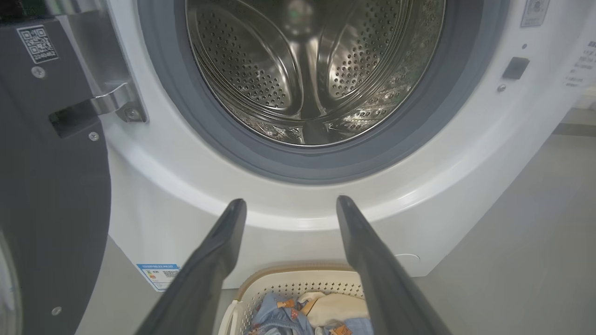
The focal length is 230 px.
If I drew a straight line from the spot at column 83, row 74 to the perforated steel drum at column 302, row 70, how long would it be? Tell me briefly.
17 in

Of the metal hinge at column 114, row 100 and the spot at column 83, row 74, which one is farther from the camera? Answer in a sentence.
The metal hinge at column 114, row 100 is more distant.

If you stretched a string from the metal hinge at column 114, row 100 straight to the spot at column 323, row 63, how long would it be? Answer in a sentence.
The distance is about 17 in.

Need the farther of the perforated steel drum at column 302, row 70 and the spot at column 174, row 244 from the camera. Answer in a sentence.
I'd go with the perforated steel drum at column 302, row 70.

